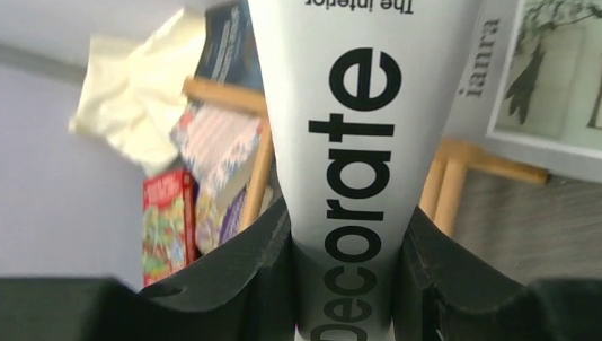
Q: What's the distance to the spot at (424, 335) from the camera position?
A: About 0.069 m
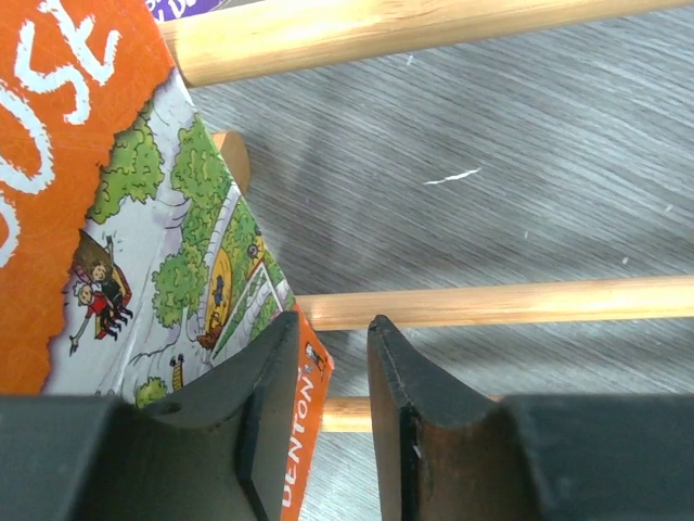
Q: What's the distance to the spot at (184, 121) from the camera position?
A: About 0.109 m
